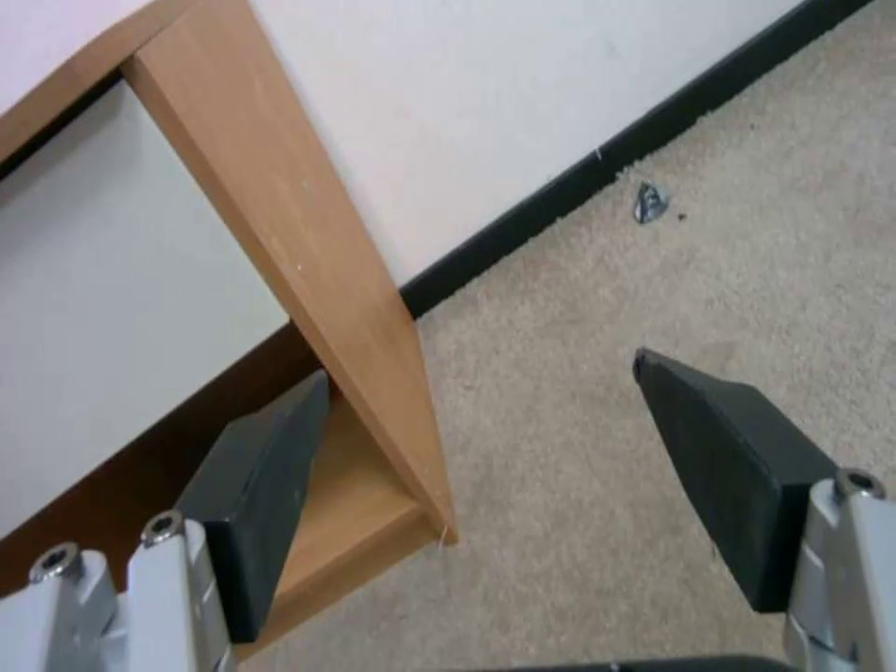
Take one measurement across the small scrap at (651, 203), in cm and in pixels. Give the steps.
Actual span ≈ 6.0 cm
Edges: (645, 223), (657, 186)
Span in the image = √((657 − 645)² + (223 − 186)²) = 39 px
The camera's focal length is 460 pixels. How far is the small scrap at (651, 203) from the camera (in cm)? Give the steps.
Depth = focal length × actual span / span in the image = 460 × 6.0 / 39 = 70.8 cm
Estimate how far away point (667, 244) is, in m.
0.631
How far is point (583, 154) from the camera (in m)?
0.743
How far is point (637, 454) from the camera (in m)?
0.484
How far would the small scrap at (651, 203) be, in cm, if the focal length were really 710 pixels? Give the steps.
Depth = focal length × actual span / span in the image = 710 × 6.0 / 39 = 109.2 cm
